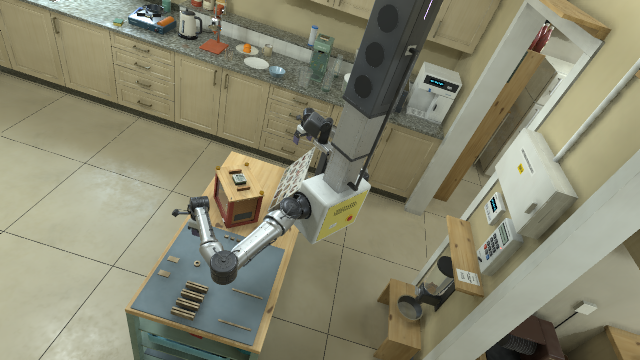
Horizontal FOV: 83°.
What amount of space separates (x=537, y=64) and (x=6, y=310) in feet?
13.563

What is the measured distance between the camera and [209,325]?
1.549m

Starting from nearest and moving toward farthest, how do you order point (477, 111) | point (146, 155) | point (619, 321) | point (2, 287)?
1. point (619, 321)
2. point (2, 287)
3. point (477, 111)
4. point (146, 155)

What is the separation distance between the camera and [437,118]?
10.988 feet

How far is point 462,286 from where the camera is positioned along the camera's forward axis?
6.068 ft

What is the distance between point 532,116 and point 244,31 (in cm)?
321.8

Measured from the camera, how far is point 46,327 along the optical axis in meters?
2.126

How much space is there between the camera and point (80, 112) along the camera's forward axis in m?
3.595

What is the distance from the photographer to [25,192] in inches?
108.76

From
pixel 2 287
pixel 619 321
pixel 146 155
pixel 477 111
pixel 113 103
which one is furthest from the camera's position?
pixel 113 103

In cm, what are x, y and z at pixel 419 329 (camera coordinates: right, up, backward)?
(66.5, -99.9, -241.7)

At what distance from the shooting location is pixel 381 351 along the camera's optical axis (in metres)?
2.433

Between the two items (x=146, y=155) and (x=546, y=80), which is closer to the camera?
(x=146, y=155)

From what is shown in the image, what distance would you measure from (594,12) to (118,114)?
3.925 m

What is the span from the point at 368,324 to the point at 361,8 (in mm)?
2609

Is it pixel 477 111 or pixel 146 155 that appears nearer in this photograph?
pixel 477 111

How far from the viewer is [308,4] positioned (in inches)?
139.00

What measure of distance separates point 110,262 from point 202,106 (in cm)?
166.1

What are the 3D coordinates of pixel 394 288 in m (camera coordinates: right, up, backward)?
(0.539, -0.784, -2.614)

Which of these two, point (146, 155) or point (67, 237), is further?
point (146, 155)

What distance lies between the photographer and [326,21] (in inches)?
141.60

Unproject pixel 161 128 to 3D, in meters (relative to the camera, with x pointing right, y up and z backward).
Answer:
(-1.634, 0.531, -3.729)

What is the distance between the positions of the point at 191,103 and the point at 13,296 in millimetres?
2057
